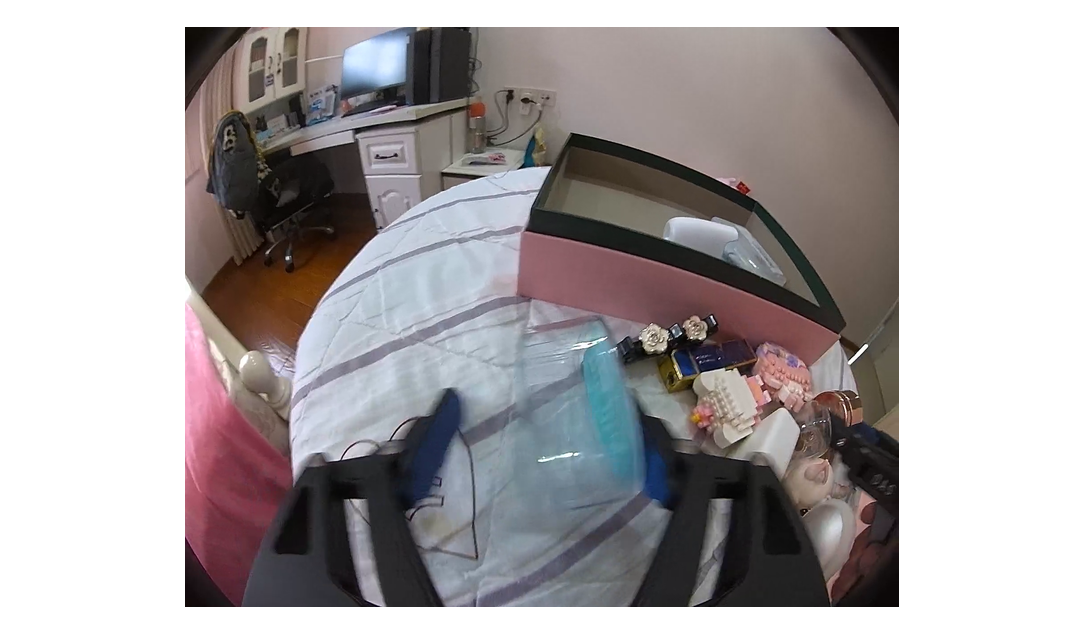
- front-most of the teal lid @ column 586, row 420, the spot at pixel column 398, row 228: The teal lid @ column 586, row 420
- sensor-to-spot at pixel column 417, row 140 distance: 74.2 centimeters
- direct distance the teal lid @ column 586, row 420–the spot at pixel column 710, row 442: 7.2 centimeters
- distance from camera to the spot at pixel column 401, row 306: 14.6 centimeters
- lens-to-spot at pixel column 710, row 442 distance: 11.4 centimeters
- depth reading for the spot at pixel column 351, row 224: 138.8 centimeters
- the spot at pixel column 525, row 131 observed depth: 110.0 centimeters
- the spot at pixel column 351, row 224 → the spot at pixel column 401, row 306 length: 176.5 centimeters
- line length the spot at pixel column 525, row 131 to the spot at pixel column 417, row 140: 58.5 centimeters
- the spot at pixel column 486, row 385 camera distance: 12.4 centimeters
